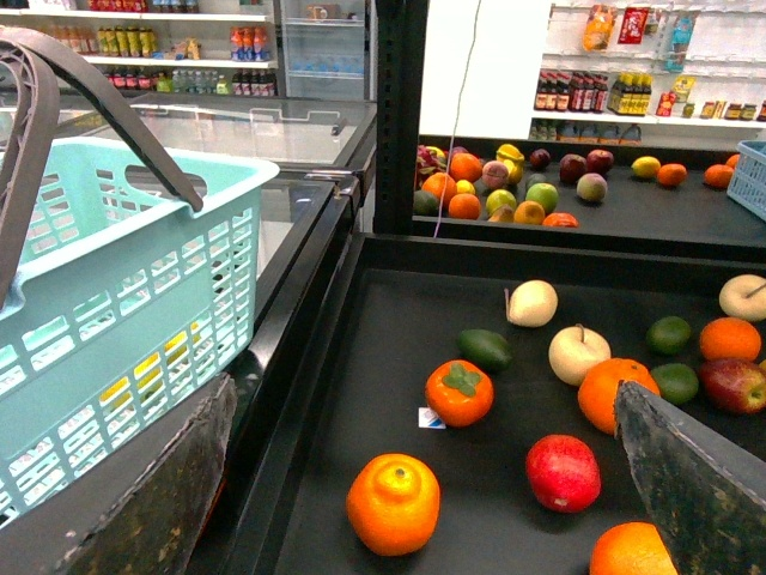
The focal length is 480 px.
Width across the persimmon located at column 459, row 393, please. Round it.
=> approximately 9 centimeters
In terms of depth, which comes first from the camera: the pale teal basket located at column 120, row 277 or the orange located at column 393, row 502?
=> the pale teal basket
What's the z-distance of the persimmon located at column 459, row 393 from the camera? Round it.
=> approximately 60 centimeters
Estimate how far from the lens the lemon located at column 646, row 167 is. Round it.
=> approximately 152 centimeters
